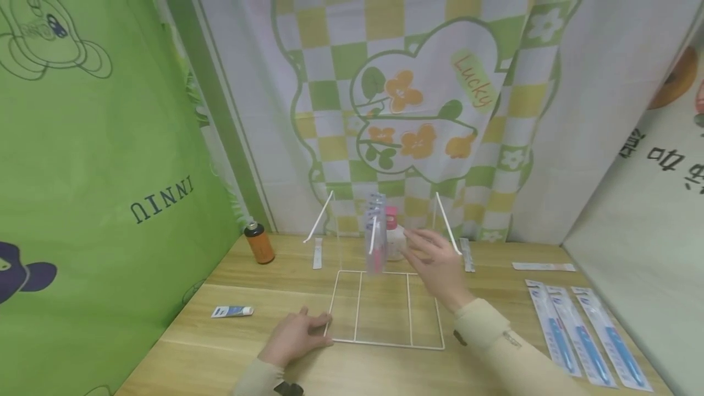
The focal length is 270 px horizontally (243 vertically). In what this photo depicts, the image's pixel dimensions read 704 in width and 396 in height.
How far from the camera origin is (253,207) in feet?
2.916

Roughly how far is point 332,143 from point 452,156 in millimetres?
293

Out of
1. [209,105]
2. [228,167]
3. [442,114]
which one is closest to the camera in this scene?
[442,114]

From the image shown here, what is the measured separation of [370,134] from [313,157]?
6.63 inches

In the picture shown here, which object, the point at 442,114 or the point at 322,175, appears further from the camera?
the point at 322,175

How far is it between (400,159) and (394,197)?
138 millimetres

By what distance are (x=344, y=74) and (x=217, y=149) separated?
0.443 metres

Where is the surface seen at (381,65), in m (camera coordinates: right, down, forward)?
(0.068, -0.299, 0.541)

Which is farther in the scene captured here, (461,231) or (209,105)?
(461,231)

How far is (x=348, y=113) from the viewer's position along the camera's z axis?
615mm

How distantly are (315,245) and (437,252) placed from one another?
1.541ft

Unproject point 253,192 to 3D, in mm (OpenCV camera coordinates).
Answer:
(-300, -20, 847)

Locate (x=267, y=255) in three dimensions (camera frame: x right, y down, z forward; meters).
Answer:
(-0.239, 0.192, 0.793)

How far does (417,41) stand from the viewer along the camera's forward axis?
50.9 cm

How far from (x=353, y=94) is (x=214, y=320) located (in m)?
0.681

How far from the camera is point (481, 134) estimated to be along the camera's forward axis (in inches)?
23.02

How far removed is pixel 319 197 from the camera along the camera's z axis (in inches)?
30.43

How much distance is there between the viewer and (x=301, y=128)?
0.654m

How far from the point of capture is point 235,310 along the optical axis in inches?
26.02

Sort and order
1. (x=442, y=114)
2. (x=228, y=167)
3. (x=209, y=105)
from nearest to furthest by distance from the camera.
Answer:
1. (x=442, y=114)
2. (x=209, y=105)
3. (x=228, y=167)

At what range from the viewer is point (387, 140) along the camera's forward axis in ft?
2.081

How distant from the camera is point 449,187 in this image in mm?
674

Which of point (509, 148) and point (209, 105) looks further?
point (209, 105)
